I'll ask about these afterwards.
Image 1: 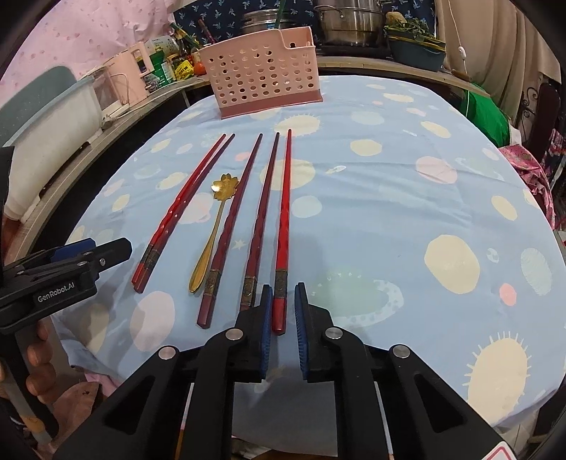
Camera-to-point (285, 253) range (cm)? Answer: Approximately 14.5 cm
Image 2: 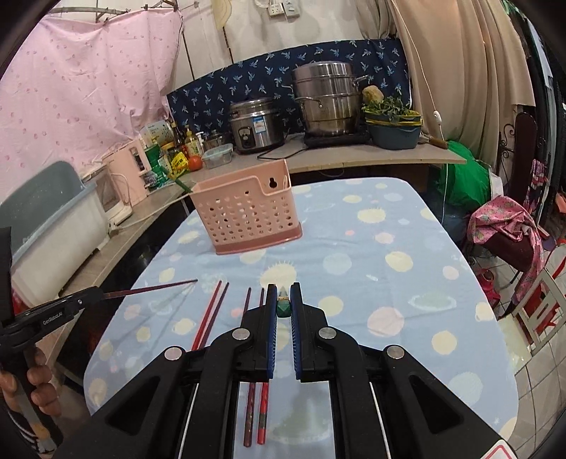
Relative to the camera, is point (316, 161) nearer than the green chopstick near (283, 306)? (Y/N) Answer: N
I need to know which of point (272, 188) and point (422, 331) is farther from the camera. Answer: Point (272, 188)
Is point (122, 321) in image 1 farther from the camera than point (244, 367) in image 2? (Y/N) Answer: Y
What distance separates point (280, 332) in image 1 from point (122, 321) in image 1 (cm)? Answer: Approximately 13.1 cm
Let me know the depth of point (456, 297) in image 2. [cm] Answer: Approximately 23.0 cm
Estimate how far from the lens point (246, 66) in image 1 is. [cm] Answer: Approximately 26.5 cm
